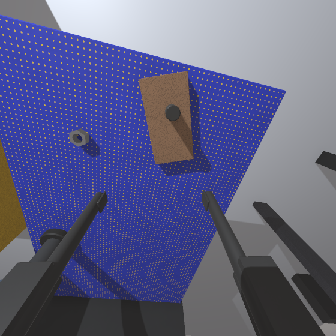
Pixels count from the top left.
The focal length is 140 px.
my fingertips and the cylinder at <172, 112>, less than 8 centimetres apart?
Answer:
No.
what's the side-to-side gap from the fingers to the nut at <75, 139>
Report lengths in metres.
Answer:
0.183 metres to the left.
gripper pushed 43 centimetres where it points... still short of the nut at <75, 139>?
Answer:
No.
